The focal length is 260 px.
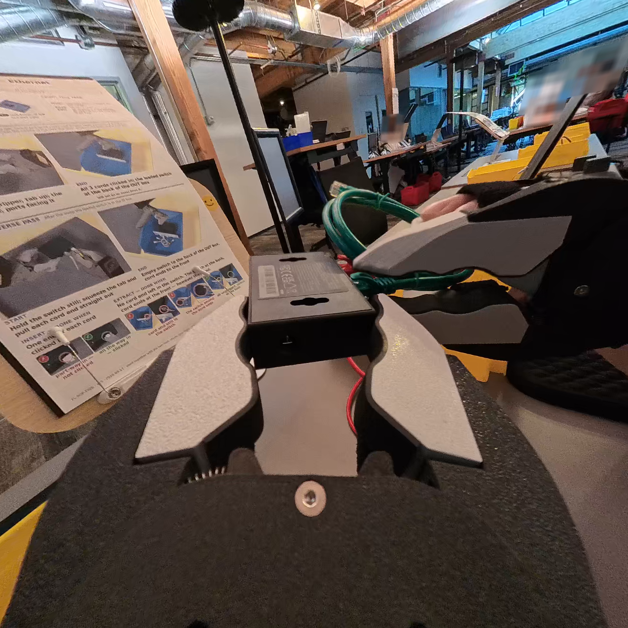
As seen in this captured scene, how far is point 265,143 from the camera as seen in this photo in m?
0.895

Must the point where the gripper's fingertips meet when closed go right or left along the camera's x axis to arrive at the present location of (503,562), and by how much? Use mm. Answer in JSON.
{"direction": "right", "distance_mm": 32}

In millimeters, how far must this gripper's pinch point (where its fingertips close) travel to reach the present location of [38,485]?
541

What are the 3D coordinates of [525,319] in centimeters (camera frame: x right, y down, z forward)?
(11.0, 0.3, 13.7)

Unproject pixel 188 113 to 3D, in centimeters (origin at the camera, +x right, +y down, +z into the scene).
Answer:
(-118.3, -188.7, 247.8)

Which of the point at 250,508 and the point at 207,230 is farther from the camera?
the point at 207,230

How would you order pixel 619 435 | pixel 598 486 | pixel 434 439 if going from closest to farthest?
1. pixel 434 439
2. pixel 598 486
3. pixel 619 435

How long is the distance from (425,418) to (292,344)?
0.187 feet

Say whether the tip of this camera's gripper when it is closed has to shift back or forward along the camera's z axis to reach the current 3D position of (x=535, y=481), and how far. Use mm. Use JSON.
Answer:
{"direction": "back", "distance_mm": 88}

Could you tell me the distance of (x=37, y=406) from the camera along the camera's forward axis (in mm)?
269

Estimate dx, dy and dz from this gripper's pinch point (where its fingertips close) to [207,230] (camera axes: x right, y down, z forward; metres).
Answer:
(-0.167, -0.123, 0.273)

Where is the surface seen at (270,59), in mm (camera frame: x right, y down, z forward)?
(-810, -4758, 4924)

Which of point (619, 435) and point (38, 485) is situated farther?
point (38, 485)

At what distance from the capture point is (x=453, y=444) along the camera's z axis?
0.207ft

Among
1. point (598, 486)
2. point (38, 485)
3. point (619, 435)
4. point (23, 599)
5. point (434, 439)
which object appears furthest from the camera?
point (38, 485)

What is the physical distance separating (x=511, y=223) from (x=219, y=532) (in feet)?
0.477

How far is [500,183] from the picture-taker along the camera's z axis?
0.135 m

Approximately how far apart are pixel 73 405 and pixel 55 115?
37.7 centimetres

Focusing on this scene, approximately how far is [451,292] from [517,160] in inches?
62.32

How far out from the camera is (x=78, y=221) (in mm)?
315

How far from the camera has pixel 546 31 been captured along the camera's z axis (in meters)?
4.816

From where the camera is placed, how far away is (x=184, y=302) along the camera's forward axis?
1.228 feet

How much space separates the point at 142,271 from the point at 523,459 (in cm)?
41.0

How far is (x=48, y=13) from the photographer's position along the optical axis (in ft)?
7.396

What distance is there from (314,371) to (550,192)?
397mm

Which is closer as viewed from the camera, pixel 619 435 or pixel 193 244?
pixel 619 435

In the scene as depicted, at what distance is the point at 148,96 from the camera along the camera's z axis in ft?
12.307
